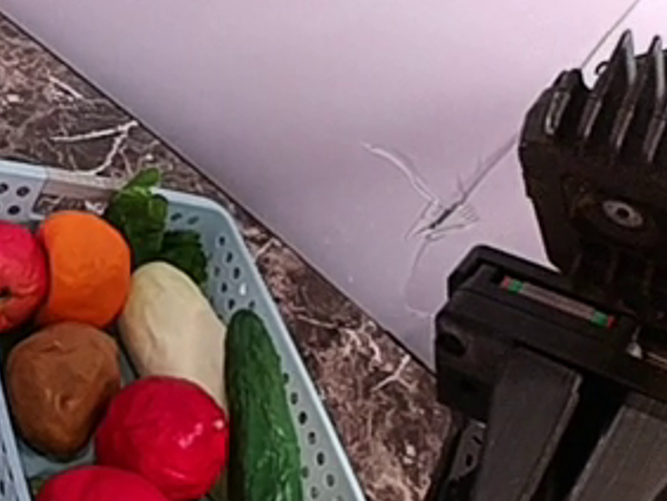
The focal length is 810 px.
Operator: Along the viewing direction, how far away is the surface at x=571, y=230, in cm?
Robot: 14.3 cm
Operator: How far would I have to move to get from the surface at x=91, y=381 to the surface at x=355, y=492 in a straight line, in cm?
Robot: 16.5 cm
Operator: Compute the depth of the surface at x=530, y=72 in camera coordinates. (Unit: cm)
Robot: 71.5 cm
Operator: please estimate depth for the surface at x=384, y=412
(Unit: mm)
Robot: 681 mm
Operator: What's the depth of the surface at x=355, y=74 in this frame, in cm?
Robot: 76.6 cm
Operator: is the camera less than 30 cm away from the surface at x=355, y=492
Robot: no
